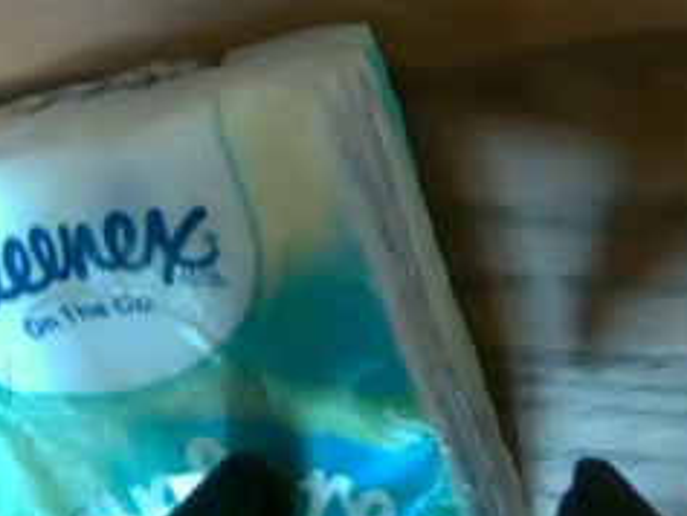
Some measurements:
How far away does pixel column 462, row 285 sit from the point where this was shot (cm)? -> 10.6 cm.
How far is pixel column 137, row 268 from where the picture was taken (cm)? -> 8.6 cm.
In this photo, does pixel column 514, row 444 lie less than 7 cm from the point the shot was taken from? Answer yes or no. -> No.
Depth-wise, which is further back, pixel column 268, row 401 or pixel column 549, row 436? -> Pixel column 549, row 436.
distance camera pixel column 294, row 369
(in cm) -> 8.7 cm.
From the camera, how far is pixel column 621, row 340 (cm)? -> 10.5 cm.
